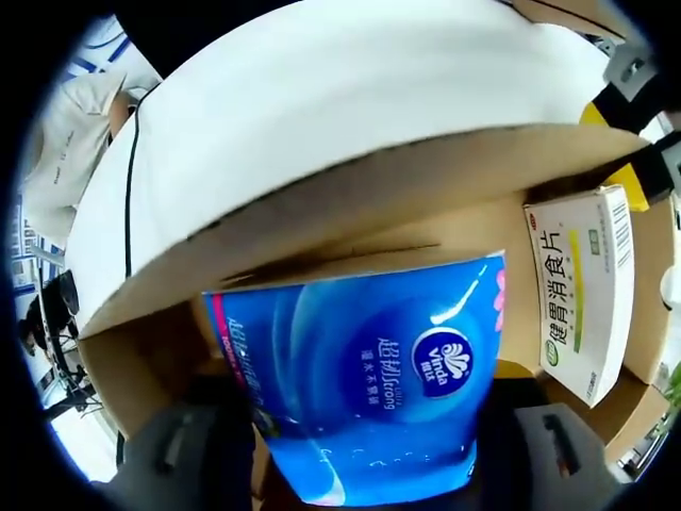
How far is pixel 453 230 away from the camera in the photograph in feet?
0.352

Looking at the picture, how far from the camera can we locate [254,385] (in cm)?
5.9

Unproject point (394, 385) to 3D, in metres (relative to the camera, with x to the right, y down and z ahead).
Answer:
(0.011, 0.035, 0.054)

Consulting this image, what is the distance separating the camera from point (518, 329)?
0.354ft

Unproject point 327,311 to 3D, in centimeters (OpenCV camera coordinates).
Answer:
(-0.7, 1.3, 5.4)

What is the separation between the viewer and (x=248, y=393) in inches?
2.38

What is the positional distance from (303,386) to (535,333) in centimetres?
14.5

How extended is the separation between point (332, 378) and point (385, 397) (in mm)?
16

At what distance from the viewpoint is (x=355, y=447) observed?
58 millimetres

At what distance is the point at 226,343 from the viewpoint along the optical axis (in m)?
0.060

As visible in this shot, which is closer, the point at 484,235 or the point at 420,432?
the point at 420,432

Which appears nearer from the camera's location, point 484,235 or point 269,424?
point 269,424

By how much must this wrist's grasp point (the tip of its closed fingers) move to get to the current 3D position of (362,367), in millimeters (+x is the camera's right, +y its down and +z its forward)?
(-9, -27, -74)

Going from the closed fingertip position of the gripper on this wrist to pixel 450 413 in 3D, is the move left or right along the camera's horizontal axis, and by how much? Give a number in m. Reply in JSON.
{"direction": "right", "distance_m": 0.019}

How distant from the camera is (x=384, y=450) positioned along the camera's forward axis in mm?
58

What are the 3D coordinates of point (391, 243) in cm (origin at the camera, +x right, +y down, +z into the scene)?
(1.8, -0.8, 10.9)

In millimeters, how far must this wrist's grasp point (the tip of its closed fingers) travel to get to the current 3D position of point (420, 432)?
73

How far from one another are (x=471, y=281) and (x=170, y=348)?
0.634 ft

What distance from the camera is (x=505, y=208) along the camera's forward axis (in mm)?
104

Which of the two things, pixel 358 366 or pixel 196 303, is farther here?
pixel 196 303

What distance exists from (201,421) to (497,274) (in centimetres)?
10.1

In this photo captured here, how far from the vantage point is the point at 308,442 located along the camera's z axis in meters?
0.060

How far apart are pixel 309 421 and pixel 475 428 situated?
0.059 m

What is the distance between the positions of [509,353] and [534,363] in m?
0.032
